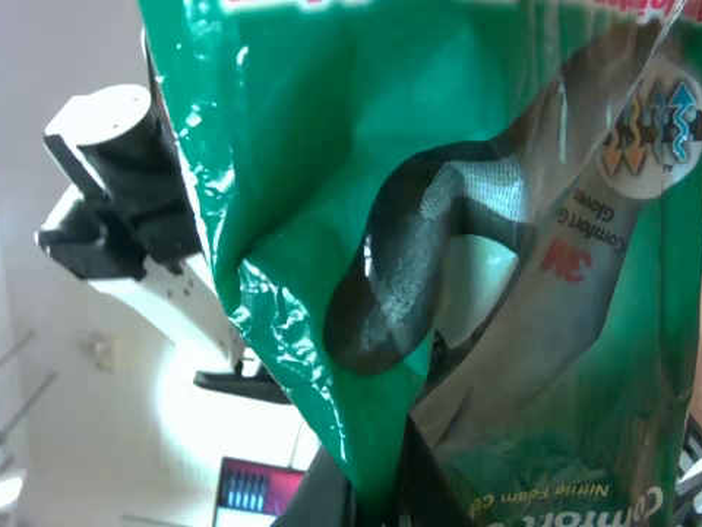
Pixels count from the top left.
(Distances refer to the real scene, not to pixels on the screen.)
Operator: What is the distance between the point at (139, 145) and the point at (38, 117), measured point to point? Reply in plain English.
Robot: The direct distance between the point at (139, 145) and the point at (38, 117) works out to 2.37 metres.
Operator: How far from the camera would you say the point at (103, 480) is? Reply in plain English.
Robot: The camera is separated from the point at (103, 480) by 2.54 metres.
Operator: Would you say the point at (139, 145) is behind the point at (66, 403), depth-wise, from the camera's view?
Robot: no
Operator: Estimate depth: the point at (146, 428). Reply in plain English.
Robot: The point at (146, 428) lies at roughly 2.50 metres from the camera.
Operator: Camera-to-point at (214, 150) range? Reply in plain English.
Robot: The picture puts the point at (214, 150) at a depth of 0.07 metres.
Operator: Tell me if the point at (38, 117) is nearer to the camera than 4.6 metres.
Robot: yes
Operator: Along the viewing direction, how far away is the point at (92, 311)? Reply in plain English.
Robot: The depth of the point at (92, 311) is 2.43 metres.
